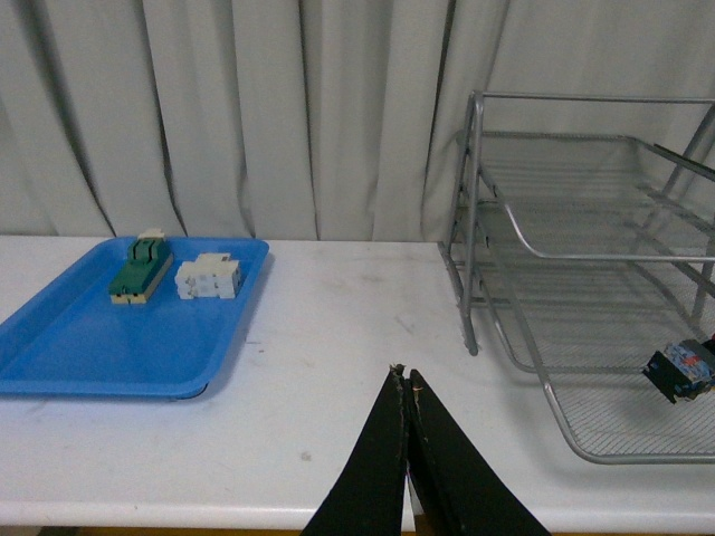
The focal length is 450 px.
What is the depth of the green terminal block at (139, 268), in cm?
62.8
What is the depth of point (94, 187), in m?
0.684
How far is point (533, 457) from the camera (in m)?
0.384
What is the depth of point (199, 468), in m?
0.371
